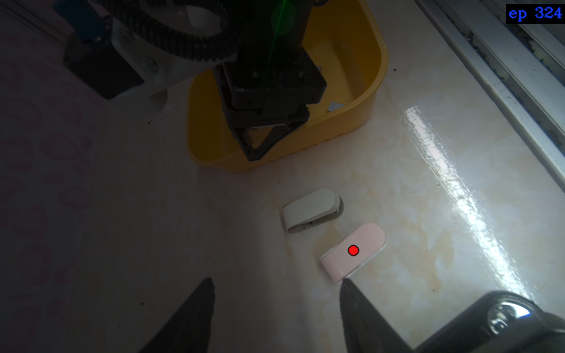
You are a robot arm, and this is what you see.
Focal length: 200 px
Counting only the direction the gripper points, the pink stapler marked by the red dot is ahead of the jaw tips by 6 cm.
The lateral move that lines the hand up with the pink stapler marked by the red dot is 7 cm right.
